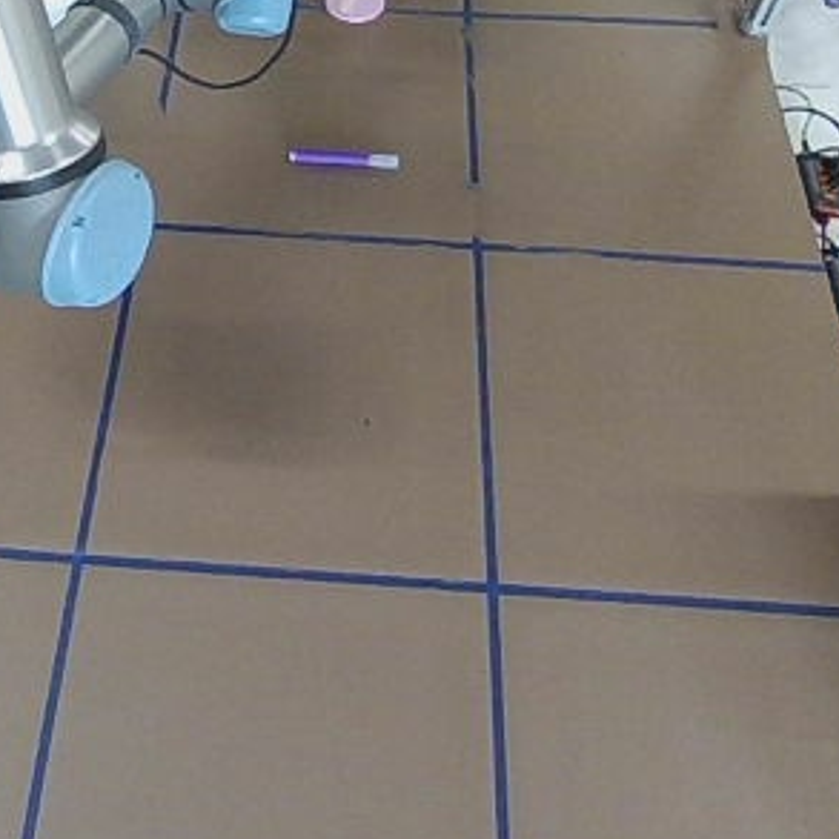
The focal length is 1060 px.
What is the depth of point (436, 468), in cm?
108.2
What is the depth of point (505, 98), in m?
1.382
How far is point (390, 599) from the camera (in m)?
1.004
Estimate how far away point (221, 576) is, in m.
1.016
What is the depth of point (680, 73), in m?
1.409
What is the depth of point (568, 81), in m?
1.401
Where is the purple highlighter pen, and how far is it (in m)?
(330, 158), 1.308 m
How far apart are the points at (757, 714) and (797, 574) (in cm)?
14.6
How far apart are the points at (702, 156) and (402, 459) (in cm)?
57.6
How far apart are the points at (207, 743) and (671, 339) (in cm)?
64.9
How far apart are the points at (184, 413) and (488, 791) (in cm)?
45.7
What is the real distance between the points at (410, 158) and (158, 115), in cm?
32.6
